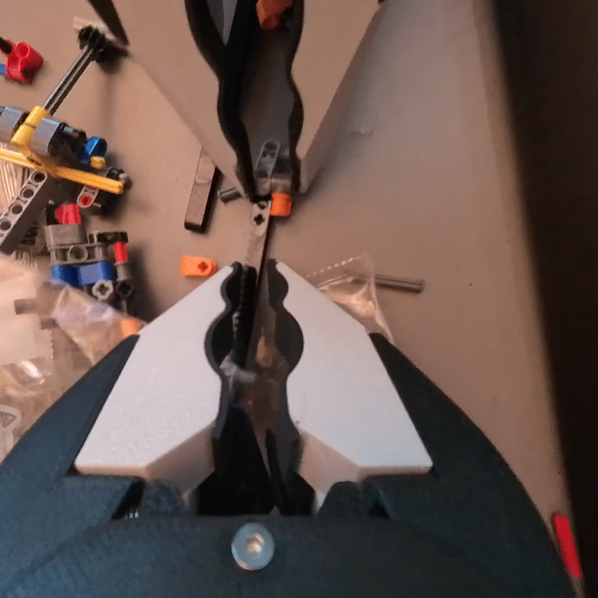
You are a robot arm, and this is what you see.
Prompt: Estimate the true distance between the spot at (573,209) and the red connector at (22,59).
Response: about 23.1 centimetres

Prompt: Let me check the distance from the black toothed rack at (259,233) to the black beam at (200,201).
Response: about 2.9 centimetres

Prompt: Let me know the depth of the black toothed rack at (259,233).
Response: about 14.8 centimetres

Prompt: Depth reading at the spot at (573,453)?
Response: about 14.6 centimetres

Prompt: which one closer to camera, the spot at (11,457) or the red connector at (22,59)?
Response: the spot at (11,457)

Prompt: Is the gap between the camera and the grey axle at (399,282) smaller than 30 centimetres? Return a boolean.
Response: true

